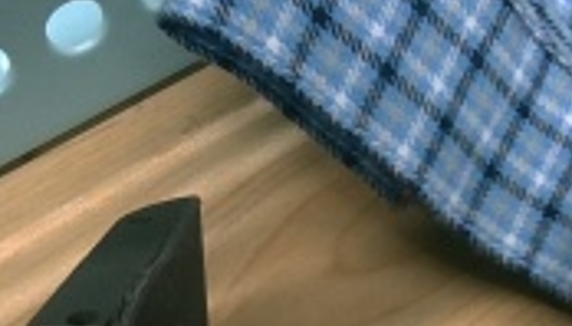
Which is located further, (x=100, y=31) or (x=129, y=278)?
(x=100, y=31)

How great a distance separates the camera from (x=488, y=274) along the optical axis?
0.11 metres

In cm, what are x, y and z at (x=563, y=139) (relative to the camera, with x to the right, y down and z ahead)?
(4.2, -0.3, 10.6)

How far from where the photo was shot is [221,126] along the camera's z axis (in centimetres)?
13.1

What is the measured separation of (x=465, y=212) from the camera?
10.5 centimetres

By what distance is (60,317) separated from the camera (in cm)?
6.9

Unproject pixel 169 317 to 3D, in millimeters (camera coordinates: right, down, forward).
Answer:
(-13, 18, 81)

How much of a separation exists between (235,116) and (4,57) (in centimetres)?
3.9

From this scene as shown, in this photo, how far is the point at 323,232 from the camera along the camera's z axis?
0.12m

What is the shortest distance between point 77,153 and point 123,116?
0.01 meters

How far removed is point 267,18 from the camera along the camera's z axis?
0.10 m

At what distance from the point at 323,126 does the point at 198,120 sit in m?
0.04

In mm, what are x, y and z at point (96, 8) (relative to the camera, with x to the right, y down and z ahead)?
(-28, -23, 112)

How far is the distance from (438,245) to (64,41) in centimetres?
6.6

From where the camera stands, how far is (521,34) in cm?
10.8

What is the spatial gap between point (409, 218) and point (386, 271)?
11 mm

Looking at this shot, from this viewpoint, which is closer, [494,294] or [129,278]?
[129,278]

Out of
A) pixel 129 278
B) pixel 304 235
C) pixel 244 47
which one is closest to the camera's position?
pixel 129 278

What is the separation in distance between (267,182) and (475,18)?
44 millimetres

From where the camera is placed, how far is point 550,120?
0.355ft

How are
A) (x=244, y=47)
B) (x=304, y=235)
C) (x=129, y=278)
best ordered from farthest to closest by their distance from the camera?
1. (x=304, y=235)
2. (x=244, y=47)
3. (x=129, y=278)

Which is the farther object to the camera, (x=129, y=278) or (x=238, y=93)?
(x=238, y=93)

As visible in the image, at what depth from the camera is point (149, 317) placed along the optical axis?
0.247ft
